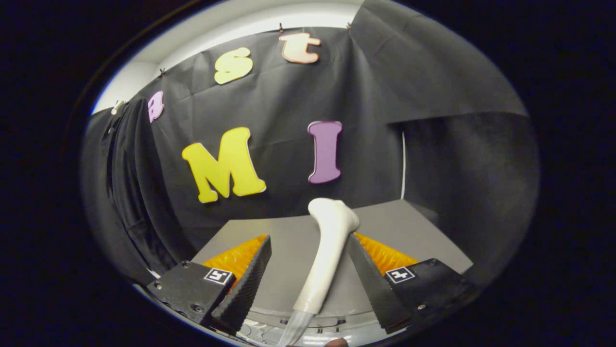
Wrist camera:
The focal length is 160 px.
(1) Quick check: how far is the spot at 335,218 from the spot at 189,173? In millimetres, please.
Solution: 681 mm.
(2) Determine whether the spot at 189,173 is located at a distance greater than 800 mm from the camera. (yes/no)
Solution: No.
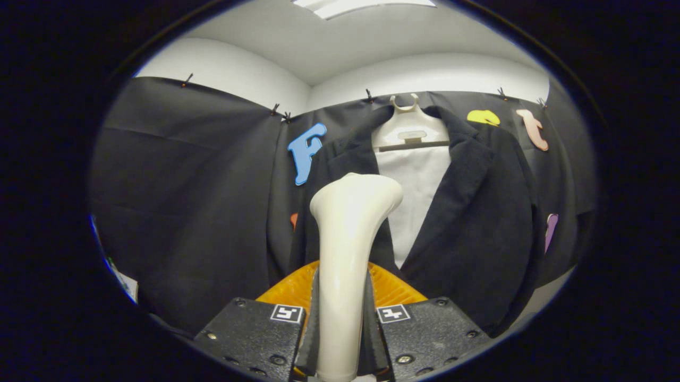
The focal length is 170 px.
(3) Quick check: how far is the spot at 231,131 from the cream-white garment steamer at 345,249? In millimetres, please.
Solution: 844 mm.
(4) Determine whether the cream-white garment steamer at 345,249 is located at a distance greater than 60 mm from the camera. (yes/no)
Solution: Yes.
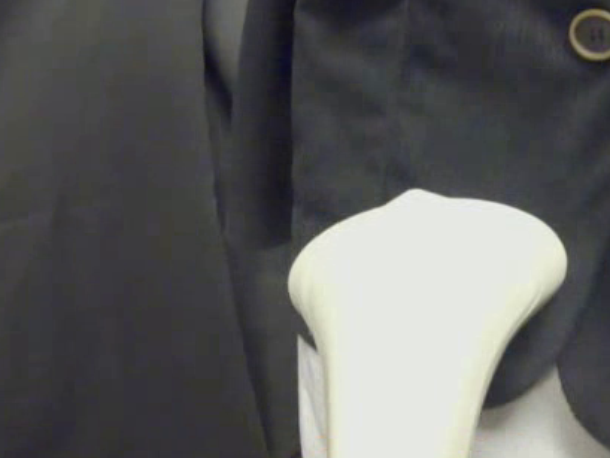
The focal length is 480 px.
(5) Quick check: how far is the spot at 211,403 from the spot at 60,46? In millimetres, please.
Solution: 727 mm.
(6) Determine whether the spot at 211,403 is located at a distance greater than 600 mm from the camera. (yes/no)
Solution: Yes.
